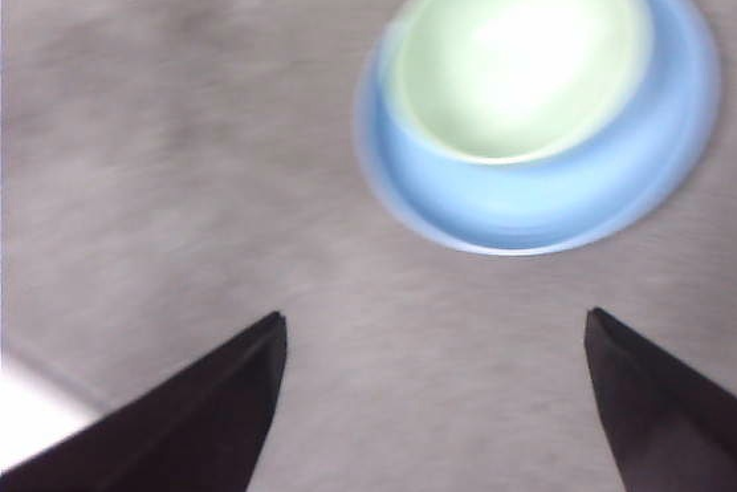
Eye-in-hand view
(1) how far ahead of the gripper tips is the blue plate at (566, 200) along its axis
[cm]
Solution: 21.2 centimetres
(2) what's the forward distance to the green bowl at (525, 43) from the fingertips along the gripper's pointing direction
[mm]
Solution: 291 millimetres
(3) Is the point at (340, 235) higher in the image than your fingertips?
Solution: yes
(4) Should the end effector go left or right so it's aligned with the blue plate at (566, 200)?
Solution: right
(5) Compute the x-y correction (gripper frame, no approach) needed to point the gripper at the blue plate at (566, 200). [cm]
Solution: right 7.5 centimetres; down 6.0 centimetres
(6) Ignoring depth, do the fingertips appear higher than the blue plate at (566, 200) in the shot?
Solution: no
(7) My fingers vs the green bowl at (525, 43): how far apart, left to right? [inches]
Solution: right 2.3 inches
